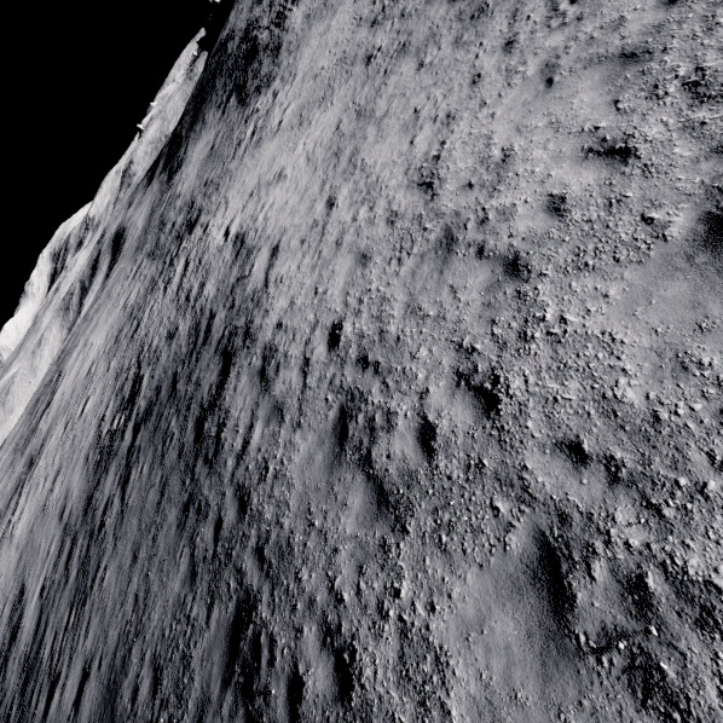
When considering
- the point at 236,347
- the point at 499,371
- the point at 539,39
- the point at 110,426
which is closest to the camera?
the point at 499,371

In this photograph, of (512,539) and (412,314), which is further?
(412,314)

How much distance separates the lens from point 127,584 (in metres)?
11.0

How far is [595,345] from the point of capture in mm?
4603

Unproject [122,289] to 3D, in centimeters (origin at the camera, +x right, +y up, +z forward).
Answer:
(-2338, 699, 3848)

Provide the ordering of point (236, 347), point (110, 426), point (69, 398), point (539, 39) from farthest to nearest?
1. point (69, 398)
2. point (110, 426)
3. point (236, 347)
4. point (539, 39)

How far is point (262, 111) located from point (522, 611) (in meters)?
32.2

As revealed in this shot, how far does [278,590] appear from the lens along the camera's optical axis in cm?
650

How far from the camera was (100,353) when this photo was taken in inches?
1165

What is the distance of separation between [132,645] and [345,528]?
7.78 meters

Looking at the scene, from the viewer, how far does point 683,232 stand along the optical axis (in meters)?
4.52

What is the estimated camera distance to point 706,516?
3.26 m

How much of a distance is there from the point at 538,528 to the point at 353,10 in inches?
1121

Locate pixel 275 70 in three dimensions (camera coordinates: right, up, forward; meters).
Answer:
(-6.67, 22.41, 30.60)

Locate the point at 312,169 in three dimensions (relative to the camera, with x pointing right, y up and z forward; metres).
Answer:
(-1.89, 7.41, 15.23)

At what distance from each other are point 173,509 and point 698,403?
11679 millimetres

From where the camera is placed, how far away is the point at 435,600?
456 centimetres

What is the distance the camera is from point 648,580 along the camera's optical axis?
333cm

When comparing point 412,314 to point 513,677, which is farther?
point 412,314

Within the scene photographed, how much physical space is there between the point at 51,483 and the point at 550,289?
93.5 feet

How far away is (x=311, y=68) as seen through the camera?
23.5m

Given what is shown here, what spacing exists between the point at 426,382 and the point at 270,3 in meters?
51.7

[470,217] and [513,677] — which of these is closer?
[513,677]
